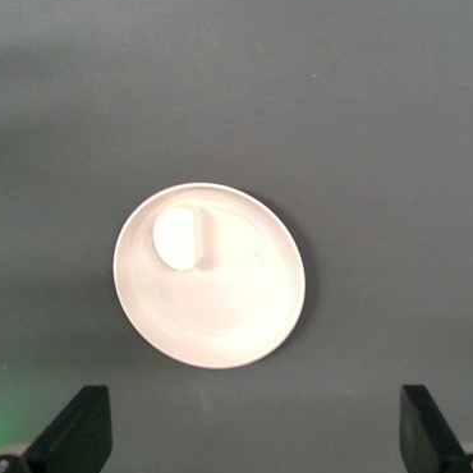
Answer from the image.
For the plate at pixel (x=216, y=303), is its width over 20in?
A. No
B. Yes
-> A.
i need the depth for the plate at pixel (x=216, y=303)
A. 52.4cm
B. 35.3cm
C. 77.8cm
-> A.
